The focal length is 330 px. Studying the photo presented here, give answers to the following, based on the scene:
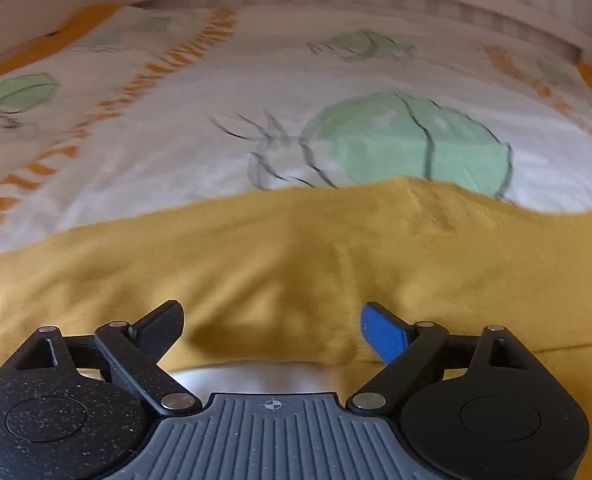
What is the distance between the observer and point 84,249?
183mm

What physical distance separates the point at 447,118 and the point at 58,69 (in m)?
0.655

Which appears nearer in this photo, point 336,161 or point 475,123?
point 336,161

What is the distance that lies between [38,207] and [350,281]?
0.271 meters

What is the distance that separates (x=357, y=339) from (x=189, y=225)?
128 millimetres

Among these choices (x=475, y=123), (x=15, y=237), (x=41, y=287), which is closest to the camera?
(x=41, y=287)

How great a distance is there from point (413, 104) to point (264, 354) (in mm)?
381

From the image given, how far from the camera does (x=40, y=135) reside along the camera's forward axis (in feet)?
1.135

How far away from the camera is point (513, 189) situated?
0.253m

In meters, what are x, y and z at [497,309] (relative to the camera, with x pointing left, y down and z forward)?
(-0.120, 0.041, 0.162)

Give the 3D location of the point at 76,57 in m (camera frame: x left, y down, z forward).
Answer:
(0.421, -0.357, 0.447)

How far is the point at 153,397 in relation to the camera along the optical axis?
6.0cm

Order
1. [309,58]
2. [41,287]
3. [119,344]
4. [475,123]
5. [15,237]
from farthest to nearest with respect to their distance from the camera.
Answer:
[309,58], [475,123], [15,237], [41,287], [119,344]

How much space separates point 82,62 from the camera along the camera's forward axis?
45.1 cm

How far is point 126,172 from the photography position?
0.854 feet

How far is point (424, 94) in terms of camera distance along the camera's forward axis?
1.373 ft

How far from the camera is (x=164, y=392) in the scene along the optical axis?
62mm

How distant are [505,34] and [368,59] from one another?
71.0cm

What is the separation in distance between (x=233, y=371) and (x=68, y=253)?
0.141 meters

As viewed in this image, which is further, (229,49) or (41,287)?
(229,49)

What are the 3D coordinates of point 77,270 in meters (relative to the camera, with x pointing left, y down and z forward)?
(0.135, 0.020, 0.168)

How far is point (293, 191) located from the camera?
0.788 ft

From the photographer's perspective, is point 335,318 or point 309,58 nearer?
point 335,318
